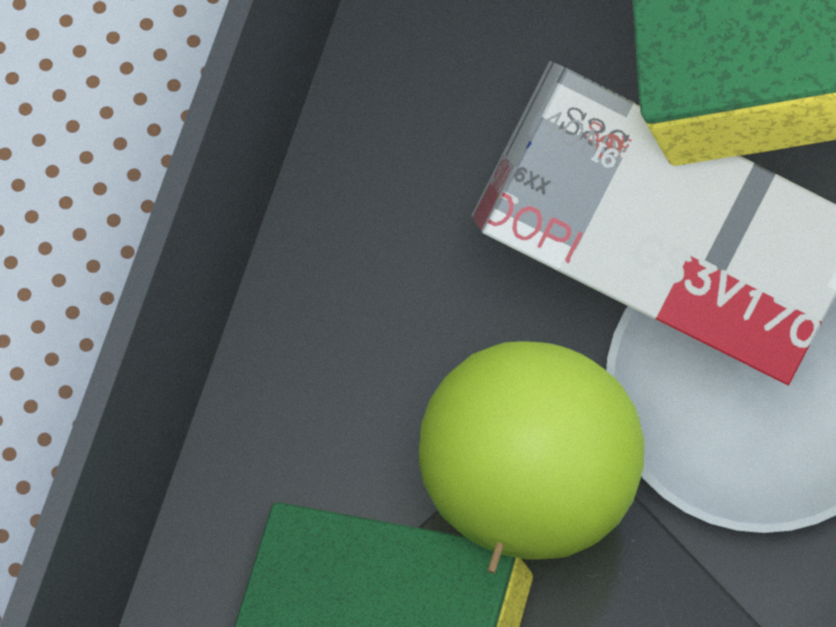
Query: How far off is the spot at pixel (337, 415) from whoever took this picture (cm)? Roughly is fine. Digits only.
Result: 118
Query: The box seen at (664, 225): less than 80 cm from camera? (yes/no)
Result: no
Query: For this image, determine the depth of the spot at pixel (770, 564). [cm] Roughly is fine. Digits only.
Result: 116
